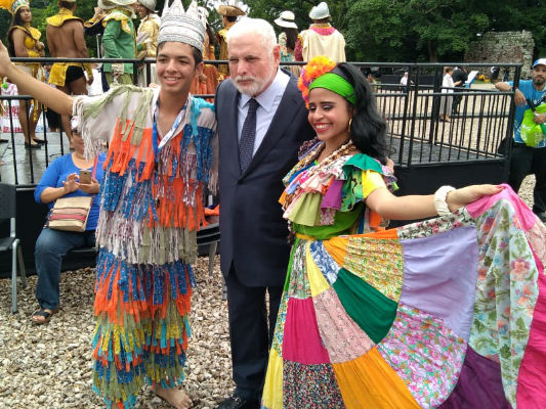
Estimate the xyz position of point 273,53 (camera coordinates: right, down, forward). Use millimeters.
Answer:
(0, -699, 2404)

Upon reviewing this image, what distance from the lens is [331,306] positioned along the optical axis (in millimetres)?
2111

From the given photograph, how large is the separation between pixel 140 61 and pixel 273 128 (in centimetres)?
262

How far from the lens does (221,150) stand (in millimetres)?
2507

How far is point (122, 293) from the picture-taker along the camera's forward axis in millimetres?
2528

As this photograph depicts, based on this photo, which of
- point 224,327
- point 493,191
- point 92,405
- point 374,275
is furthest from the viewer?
point 224,327

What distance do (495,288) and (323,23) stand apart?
644cm

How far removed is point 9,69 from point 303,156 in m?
1.35

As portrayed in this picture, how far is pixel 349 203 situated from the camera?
6.92 ft

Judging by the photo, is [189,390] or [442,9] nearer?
[189,390]

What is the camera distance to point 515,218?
1.79 meters

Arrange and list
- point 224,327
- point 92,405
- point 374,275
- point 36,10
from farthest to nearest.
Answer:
point 36,10 → point 224,327 → point 92,405 → point 374,275

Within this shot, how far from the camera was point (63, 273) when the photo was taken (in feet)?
16.2

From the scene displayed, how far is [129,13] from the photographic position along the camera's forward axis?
252 inches

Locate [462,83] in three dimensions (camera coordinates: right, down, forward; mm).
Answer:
(6122, -3923, 16877)

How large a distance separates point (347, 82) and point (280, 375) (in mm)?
1277

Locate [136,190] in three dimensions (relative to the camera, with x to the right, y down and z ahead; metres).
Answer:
(-0.65, -0.07, 2.48)

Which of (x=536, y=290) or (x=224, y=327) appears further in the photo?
(x=224, y=327)

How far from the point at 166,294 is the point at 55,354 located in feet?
4.40

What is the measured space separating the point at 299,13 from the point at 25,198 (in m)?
45.8

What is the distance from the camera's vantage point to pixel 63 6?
641 cm

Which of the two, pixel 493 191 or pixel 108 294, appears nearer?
pixel 493 191

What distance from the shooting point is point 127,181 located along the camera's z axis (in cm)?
246
